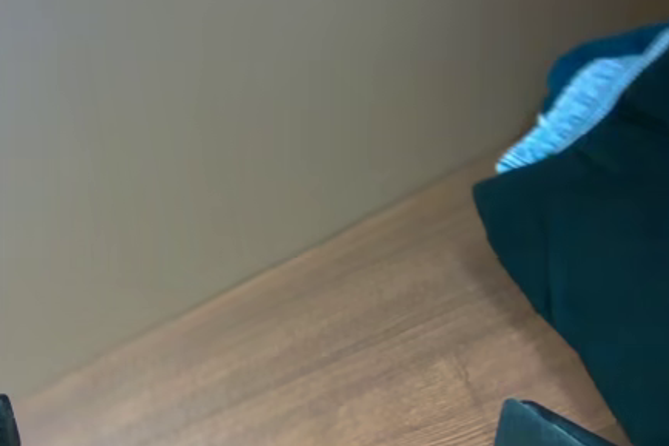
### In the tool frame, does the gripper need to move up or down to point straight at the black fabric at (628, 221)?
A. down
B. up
A

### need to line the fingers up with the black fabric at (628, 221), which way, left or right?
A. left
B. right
B

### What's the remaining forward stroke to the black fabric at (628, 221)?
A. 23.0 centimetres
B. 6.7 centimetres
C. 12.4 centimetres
A

